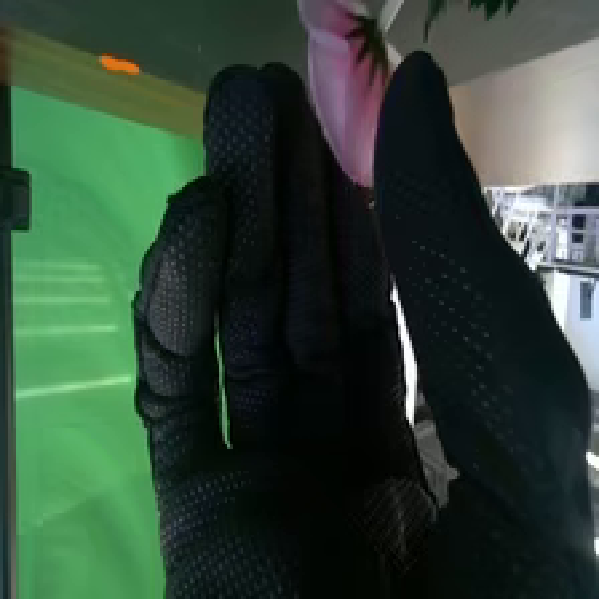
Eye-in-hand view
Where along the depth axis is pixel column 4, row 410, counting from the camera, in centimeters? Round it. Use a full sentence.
The distance between the lens and pixel column 4, row 410 is 27 cm.
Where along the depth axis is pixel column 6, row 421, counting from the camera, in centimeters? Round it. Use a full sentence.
The distance between the lens and pixel column 6, row 421 is 27 cm.
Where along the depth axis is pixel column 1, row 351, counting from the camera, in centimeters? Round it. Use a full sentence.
The distance between the lens and pixel column 1, row 351 is 27 cm.
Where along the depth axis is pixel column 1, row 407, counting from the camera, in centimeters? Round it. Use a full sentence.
The distance between the lens and pixel column 1, row 407 is 27 cm.
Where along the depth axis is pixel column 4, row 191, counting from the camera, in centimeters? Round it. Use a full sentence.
The distance between the lens and pixel column 4, row 191 is 26 cm.
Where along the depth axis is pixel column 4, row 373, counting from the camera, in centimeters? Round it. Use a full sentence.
The distance between the lens and pixel column 4, row 373 is 27 cm.
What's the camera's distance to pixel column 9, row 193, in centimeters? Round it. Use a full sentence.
Measured from the camera, pixel column 9, row 193 is 26 cm away.
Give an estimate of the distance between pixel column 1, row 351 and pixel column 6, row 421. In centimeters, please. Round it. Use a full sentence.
The vector from pixel column 1, row 351 to pixel column 6, row 421 has a length of 4 cm.
